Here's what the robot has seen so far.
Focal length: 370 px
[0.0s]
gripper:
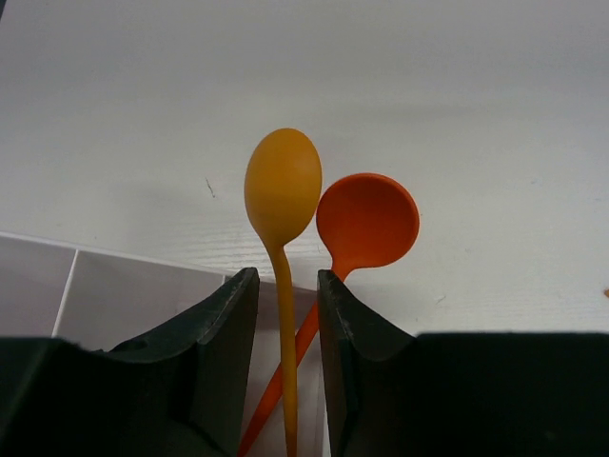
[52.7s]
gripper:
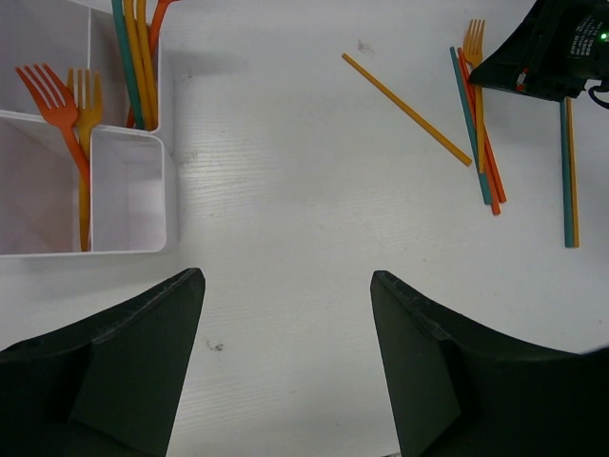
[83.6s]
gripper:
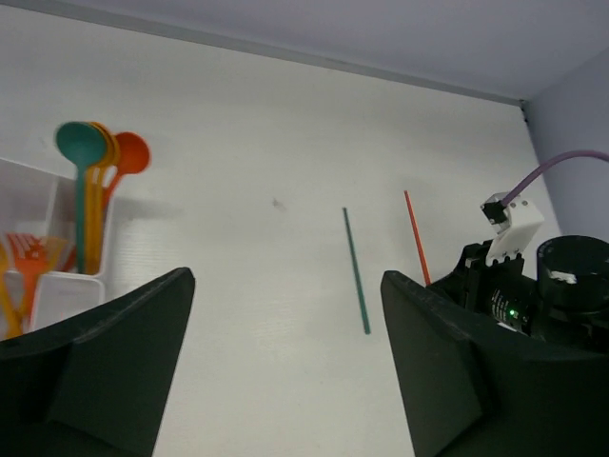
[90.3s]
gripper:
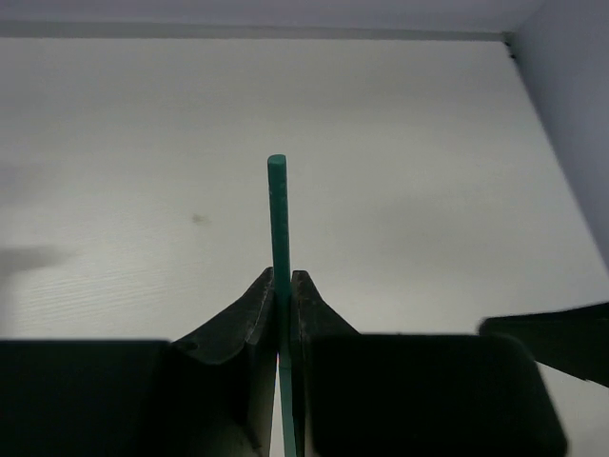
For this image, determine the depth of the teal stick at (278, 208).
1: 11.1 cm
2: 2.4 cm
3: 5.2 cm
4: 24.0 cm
1
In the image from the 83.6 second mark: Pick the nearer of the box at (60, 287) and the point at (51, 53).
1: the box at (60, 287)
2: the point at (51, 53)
1
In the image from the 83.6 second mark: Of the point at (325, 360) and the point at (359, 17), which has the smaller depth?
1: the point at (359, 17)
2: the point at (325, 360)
2
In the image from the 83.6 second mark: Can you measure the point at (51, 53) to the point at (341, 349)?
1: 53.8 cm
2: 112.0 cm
1
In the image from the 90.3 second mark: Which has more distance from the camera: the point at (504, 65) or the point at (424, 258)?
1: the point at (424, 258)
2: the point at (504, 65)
2
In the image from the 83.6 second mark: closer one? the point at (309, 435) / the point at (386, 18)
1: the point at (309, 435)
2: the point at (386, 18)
1
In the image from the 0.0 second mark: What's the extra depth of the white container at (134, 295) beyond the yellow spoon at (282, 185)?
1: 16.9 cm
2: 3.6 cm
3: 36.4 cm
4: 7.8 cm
2
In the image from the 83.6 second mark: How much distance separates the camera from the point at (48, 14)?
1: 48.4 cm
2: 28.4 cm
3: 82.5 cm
1
